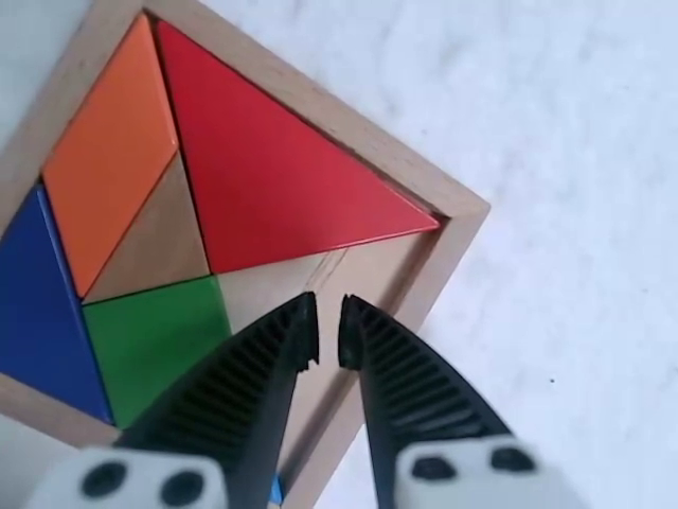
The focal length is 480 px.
[request] Which one's further back, the point at (588, 185) or the point at (76, 287)?
[reply] The point at (588, 185)
[request] Which one's further back, the point at (243, 425) or the point at (316, 58)?
[reply] The point at (316, 58)
[request] Which one's further back, the point at (125, 126) or the point at (374, 115)?
[reply] The point at (374, 115)
[request] How far away does the square wooden tray at (458, 225) sit from the point where this was shot?
[reply] Roughly 14.6 cm
[request] Is the point at (643, 41) in excess of 9.4 cm from the lens?
[reply] Yes
